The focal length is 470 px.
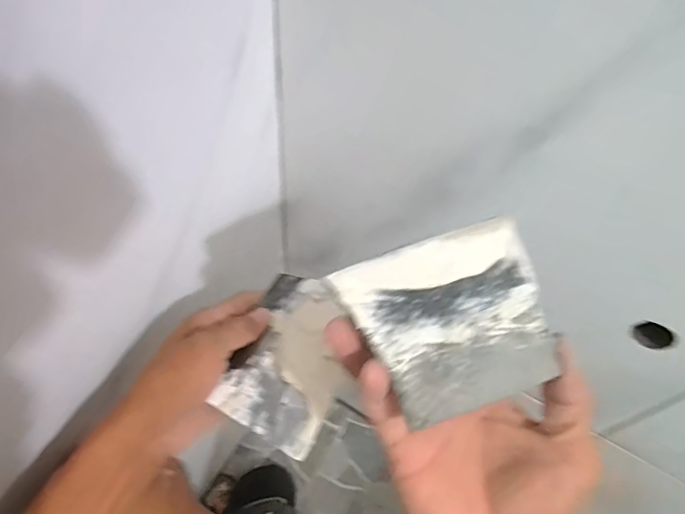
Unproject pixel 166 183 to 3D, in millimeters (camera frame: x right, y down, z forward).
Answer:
(-119, -50, 319)

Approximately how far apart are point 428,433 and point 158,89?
246 mm

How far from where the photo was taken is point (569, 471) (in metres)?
0.224

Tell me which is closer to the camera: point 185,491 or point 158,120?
point 158,120

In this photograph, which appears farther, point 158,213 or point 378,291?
point 158,213

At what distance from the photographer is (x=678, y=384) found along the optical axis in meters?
0.369

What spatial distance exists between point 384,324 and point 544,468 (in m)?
0.108

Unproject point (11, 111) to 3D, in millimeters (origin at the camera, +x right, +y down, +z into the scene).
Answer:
(-147, -64, 208)

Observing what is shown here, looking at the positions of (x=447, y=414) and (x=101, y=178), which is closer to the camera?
(x=447, y=414)

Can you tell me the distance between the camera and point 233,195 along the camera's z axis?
0.394 metres

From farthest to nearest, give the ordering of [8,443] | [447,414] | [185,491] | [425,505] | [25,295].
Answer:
[185,491] → [8,443] → [25,295] → [425,505] → [447,414]

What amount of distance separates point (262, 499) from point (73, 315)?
537mm

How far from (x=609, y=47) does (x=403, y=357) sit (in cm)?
18.8

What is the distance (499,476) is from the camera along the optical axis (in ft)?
0.774

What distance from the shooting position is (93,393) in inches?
13.79

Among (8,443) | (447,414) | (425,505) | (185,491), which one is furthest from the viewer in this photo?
(185,491)

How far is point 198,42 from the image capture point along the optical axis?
0.939 feet

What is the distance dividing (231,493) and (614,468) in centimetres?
61.9

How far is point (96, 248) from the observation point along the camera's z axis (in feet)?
0.975

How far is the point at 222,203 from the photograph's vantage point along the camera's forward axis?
0.386m

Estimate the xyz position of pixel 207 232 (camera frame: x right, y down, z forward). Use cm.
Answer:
(-11.2, -2.0, 38.8)

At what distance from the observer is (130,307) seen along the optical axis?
345mm

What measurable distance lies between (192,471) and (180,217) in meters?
0.492
